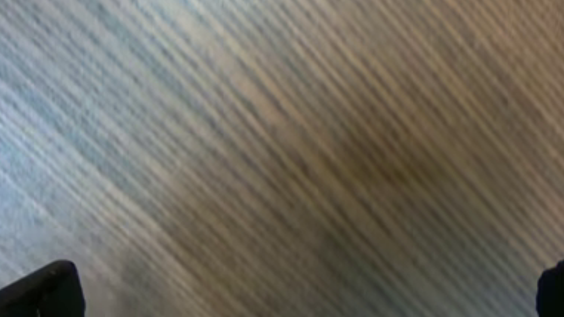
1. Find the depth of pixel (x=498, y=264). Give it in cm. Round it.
Depth: 13 cm.
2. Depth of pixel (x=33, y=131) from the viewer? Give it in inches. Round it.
Looks like 5 in.
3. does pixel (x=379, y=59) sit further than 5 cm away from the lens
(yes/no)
Yes.
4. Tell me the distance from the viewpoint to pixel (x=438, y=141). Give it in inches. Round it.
Maybe 5 in.
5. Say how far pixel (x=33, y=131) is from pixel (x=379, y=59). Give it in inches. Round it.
3 in
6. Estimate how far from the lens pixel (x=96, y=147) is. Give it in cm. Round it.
Somewhere near 12 cm.
